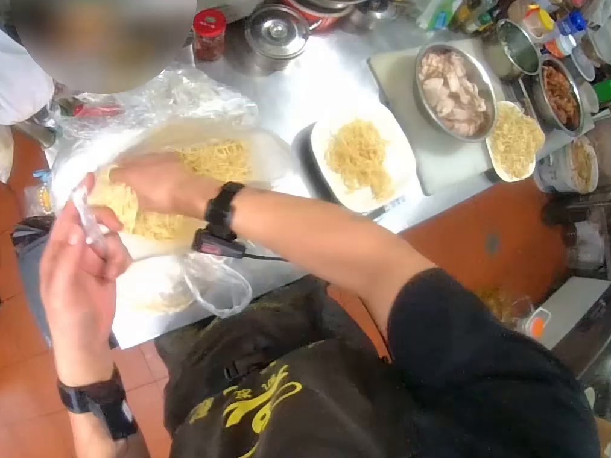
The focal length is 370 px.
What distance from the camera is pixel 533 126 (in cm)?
82.1

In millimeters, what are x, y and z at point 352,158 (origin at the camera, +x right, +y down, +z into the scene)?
(98, -140, 730)

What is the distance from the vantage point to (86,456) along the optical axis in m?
0.294

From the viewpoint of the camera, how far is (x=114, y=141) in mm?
600

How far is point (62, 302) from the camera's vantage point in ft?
0.798

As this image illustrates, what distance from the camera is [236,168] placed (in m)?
0.665

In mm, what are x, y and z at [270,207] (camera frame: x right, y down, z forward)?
(-40, -24, 419)

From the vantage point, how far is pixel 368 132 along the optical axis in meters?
0.726

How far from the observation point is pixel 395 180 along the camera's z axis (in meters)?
0.795

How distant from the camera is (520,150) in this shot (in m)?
0.832

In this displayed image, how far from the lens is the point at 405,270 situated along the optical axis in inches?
14.36
